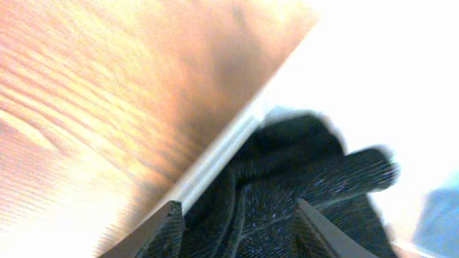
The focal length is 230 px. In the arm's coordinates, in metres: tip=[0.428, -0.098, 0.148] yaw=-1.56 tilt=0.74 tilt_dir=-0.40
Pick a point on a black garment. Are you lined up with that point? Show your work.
Black garment: at (324, 182)
Going straight down, the gripper lands at: (177, 191)
Offset right in the image ≈ 0.124 m
Offset up in the image ≈ 0.010 m
Image right, in the arm's axes = (cos(yaw), sin(yaw)) = (cos(-1.56), sin(-1.56)) = (0.011, -1.000)
Image up, in the arm's axes = (-sin(yaw), cos(yaw)) = (1.000, 0.011)
Move = offset right × image right + offset up × image up = 0.124 × (0.011, -1.000) + 0.010 × (1.000, 0.011) = (0.011, -0.124) m
Target = tip + move = (0.428, -0.098) + (0.011, -0.124) = (0.439, -0.222) m
Length of the move = √(0.011² + (-0.124)²) = 0.124 m
Lined up (within 0.02 m)? 0.124 ≥ 0.02, so no
